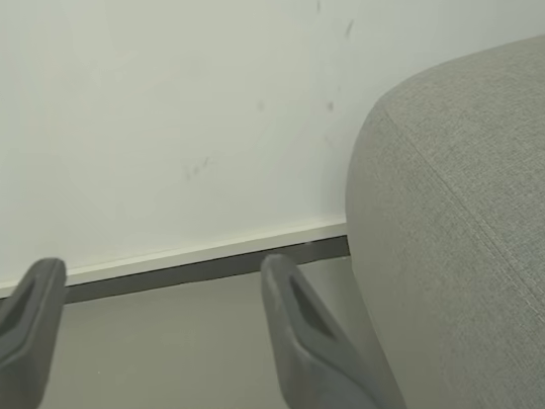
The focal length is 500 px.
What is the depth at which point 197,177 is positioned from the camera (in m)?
0.713

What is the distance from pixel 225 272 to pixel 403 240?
1.433 ft

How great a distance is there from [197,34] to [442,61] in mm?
306

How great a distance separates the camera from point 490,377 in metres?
0.290

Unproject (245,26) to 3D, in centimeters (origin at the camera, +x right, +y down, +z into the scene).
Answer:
(-3.5, -21.5, 62.1)

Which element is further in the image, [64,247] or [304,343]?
[64,247]

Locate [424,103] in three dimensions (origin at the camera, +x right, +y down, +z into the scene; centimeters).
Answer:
(12.9, -8.6, 46.3)

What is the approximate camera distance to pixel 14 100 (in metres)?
0.627

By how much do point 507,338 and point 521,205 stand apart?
85mm

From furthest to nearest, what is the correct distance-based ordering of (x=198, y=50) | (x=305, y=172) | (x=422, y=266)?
(x=305, y=172)
(x=198, y=50)
(x=422, y=266)

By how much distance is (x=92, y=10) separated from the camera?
0.586 metres

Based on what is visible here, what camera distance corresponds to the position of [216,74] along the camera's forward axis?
0.644m

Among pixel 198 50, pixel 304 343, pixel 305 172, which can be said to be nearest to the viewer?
pixel 304 343

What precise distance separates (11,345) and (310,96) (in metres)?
0.627

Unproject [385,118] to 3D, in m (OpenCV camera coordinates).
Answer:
(0.103, -0.079, 0.492)

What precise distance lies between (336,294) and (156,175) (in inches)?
12.45

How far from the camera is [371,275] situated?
1.708 feet

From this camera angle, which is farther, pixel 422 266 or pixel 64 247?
pixel 64 247

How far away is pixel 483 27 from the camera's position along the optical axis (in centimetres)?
65.4

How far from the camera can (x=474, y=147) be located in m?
0.384

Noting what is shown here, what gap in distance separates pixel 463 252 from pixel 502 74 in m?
0.188

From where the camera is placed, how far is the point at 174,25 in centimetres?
60.8

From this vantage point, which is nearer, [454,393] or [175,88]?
[454,393]
